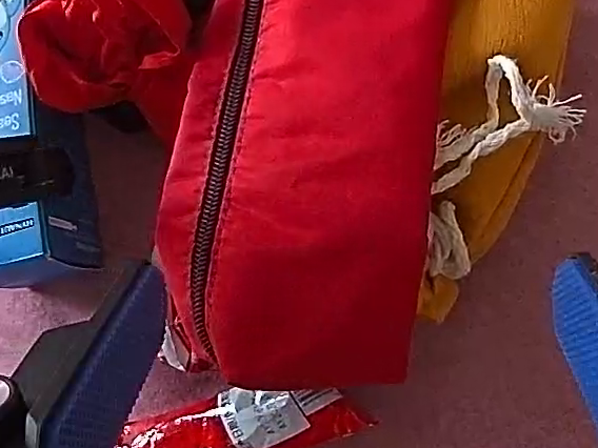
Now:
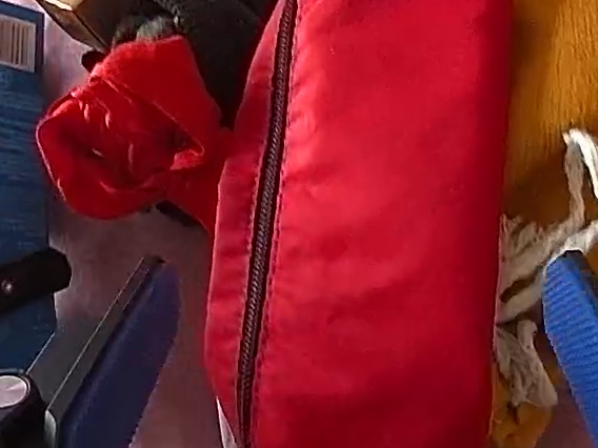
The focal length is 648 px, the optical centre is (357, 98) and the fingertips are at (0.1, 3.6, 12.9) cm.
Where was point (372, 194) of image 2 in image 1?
[334, 90]
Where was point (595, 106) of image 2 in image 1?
[513, 43]
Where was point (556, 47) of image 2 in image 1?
out of view
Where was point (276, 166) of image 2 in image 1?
[245, 67]
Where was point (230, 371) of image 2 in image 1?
[184, 243]
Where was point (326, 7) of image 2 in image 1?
out of view
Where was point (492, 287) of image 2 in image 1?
[428, 174]
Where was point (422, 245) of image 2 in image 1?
[373, 132]
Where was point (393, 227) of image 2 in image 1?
[350, 116]
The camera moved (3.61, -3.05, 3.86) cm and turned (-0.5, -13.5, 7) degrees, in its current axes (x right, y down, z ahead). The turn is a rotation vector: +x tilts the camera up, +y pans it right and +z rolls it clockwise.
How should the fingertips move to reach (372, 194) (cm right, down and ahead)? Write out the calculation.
Match in image 1: (334, 90)
Lens distortion: small
With the camera's turn undone = (334, 90) rotated by (0.5, 13.5, -7) degrees = (487, 78)
Disparity in y = 78 - 194 = -116 px
Pixels from centre = 78 - 98 = -20 px
Depth = (focal length * move down - pixels from centre * move ahead) / disparity = (648 * (-3.05) - (-20) * 3.86) / (-116) = (-1976.4 - (-77.2)) / (-116) = -1899.2 / (-116) = 16.4 cm
Right of the camera = (x - centre x) * depth / focal length = (372 - 357) * 16.4 / 648 = 0.4 cm
Down from the camera = (y - centre y) * depth / focal length = (194 - 98) * 16.4 / 648 = 2.4 cm
From the fingertips = (right, down, depth) - fingertips = (0.4, 2.4, 16.4) - (0.1, 3.6, 12.9) = (0.3, -1.2, 3.5) cm
Between the fingers? no
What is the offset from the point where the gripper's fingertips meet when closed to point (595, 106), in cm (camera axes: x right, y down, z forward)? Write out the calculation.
Match in image 1: (513, 43)
Lens distortion: small
With the camera's turn undone = (513, 43) rotated by (0.5, 13.5, -7) degrees = (678, 2)
Disparity in y = 2 - 106 = -104 px
Pixels from centre = 2 - 98 = -96 px
Depth = (focal length * move down - pixels from centre * move ahead) / disparity = (648 * (-3.05) - (-96) * 3.86) / (-104) = (-1976.4 - (-370.56)) / (-104) = -1605.84 / (-104) = 15.4 cm
Right of the camera ≈ 6.0 cm
Down from the camera ≈ 0.2 cm
From the fingertips = (right, down, depth) - fingertips = (6.0, 0.2, 15.4) - (0.1, 3.6, 12.9) = (5.9, -3.4, 2.5) cm
Between the fingers? no
